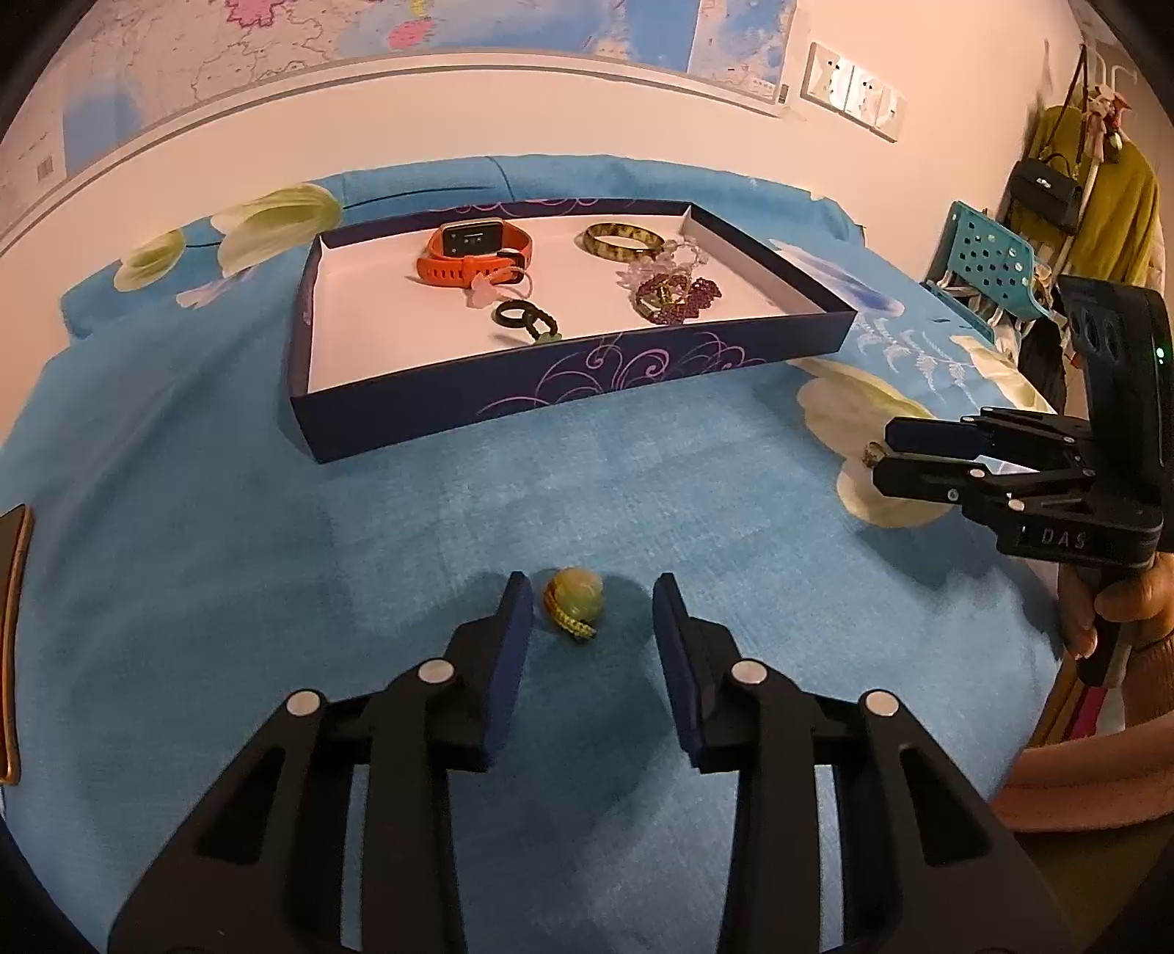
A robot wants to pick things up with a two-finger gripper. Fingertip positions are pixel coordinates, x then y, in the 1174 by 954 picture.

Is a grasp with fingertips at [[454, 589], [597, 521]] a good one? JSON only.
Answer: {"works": false, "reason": "misses"}

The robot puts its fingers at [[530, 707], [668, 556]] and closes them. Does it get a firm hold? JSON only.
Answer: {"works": false, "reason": "slips"}

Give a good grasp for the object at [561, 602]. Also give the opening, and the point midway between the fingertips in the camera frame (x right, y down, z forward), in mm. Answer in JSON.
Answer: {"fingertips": [[538, 676], [603, 539]], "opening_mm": 48, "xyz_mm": [-5, 37, 125]}

